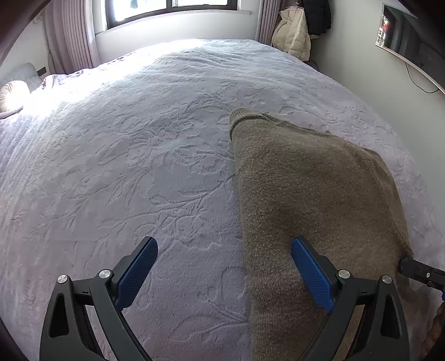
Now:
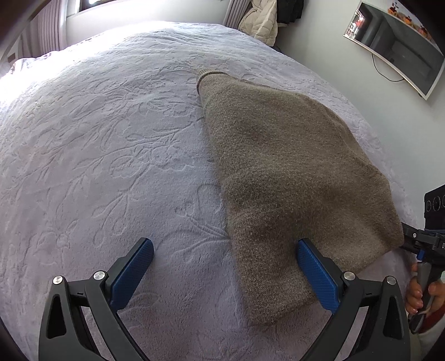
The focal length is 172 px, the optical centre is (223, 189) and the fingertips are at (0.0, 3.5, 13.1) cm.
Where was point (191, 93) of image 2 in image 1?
[222, 138]
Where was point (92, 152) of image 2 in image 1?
[116, 211]
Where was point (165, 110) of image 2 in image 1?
[192, 164]
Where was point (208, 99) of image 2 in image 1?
[242, 162]
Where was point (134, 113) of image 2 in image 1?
[158, 167]
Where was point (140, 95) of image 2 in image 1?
[166, 140]
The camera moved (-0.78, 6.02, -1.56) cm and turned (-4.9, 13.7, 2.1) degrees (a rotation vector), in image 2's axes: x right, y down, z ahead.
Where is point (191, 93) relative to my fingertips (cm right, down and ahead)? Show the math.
In image 1: (222, 138)
Lens distortion: too large to triangulate
Depth by eye ~ 22.6 cm
Right of the camera ~ -4.8 cm
Down from the camera ~ -14.5 cm
From the fingertips = (right, down, depth) - fingertips = (-4.8, -14.5, 22.6) - (0.0, 3.5, 13.1) = (-4.8, -18.0, 9.5) cm
Would the fingertips close on that exact spot? no
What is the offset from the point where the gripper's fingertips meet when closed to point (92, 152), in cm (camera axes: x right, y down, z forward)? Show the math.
In image 1: (116, 211)
Lens distortion: too large to triangulate
Depth by eye ~ 15.0 cm
Right of the camera ~ -15.0 cm
Down from the camera ~ -4.2 cm
From the fingertips = (right, down, depth) - fingertips = (-15.0, -4.2, 15.0) - (0.0, 3.5, 13.1) = (-15.0, -7.7, 1.9) cm
Would the fingertips close on that exact spot? no
